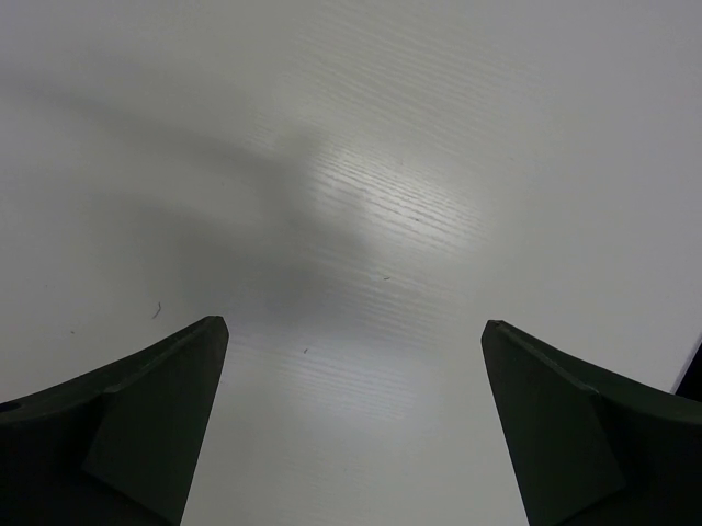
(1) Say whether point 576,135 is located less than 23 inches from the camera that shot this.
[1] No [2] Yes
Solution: [2]
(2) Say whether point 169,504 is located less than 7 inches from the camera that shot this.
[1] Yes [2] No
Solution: [1]
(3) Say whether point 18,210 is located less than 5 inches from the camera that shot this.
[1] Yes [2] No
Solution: [2]
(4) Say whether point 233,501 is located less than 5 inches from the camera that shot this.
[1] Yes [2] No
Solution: [2]
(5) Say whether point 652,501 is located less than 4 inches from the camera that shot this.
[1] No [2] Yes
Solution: [2]
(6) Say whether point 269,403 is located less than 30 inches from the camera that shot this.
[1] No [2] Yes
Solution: [2]
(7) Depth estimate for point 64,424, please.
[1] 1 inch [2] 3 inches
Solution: [2]
